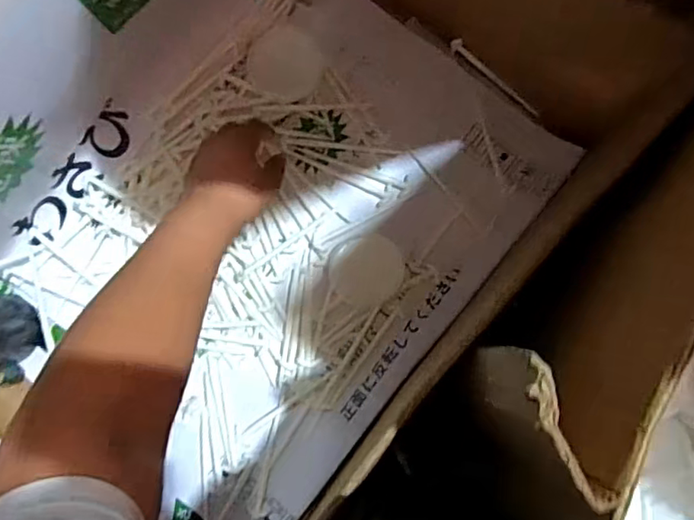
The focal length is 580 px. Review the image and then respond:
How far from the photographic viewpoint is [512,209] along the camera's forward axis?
2.043 ft

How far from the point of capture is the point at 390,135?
642 millimetres

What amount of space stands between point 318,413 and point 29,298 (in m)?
0.335

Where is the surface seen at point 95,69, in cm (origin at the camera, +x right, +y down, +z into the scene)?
(-24.8, -18.8, 58.7)

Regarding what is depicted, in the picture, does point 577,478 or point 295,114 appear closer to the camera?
point 577,478

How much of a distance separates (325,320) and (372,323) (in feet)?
0.170

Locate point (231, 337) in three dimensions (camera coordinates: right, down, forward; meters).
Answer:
(-0.125, 0.084, 0.632)

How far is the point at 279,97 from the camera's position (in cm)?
64.5

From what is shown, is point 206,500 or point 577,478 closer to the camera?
point 577,478

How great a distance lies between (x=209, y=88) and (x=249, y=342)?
282mm

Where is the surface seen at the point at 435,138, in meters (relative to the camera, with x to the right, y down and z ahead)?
(0.099, -0.135, 0.648)

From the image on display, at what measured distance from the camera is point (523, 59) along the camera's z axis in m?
0.600

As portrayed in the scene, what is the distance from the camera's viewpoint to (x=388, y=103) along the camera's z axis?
0.642 meters

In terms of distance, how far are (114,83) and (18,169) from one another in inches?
5.18

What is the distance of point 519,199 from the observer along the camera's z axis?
2.050 ft

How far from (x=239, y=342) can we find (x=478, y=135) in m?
0.350

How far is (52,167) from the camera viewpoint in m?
0.615

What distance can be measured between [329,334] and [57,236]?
315 mm

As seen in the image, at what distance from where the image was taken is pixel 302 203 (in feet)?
2.122

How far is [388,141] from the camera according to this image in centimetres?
64.2

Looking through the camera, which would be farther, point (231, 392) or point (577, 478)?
point (231, 392)
